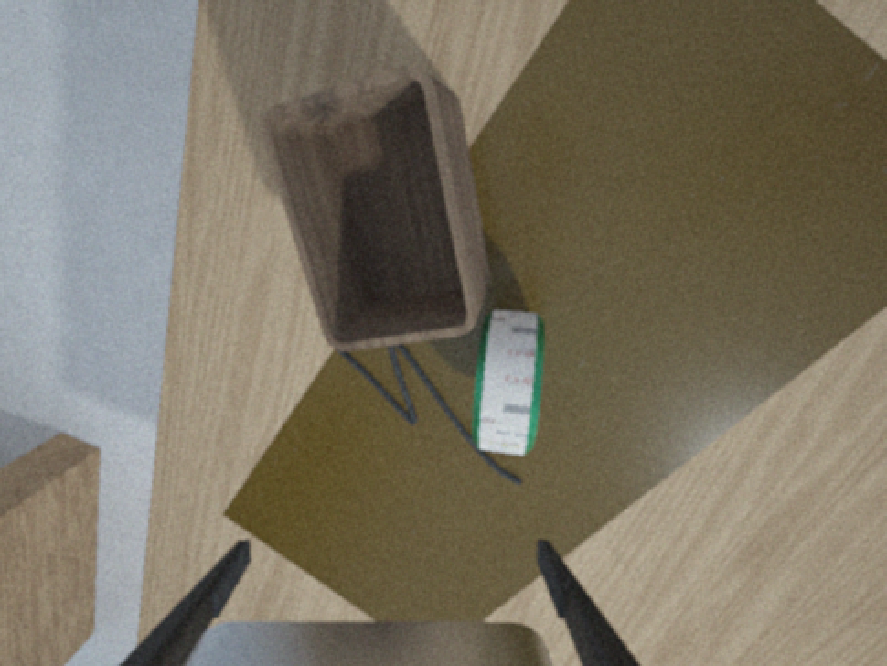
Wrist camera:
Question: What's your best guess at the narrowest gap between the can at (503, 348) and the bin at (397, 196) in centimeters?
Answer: 0.8 cm

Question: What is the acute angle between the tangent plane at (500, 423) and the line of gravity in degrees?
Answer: 82 deg

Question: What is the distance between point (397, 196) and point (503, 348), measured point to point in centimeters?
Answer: 12.3 cm

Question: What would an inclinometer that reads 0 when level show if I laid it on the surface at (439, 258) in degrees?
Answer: 0 deg

